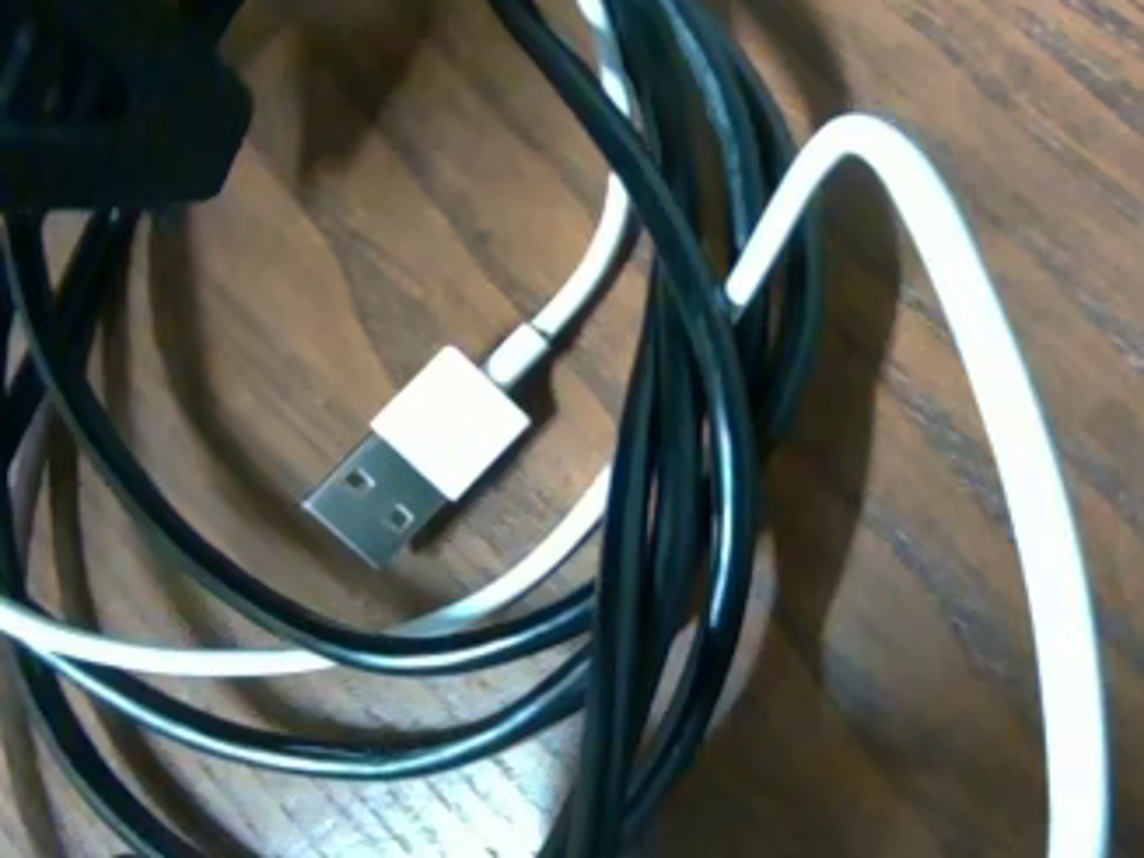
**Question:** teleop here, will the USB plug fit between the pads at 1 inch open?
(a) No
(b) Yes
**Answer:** (b)

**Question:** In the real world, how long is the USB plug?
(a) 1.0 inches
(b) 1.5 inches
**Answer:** (a)

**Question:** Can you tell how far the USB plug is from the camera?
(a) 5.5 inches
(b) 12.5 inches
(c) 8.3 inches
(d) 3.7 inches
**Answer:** (a)

